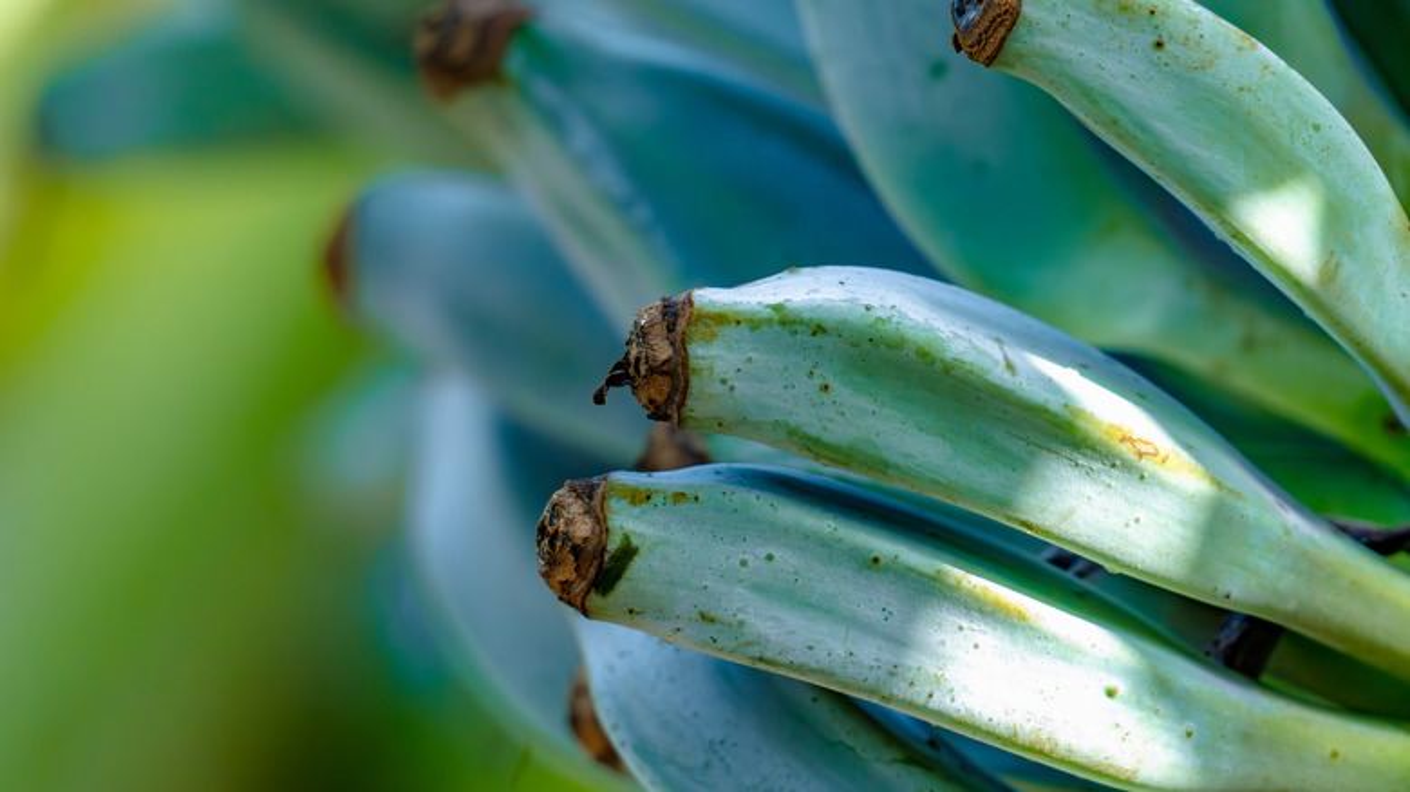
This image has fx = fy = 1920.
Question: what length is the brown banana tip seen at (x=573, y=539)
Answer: about 19 millimeters

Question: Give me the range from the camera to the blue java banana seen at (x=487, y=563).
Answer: about 460 millimeters

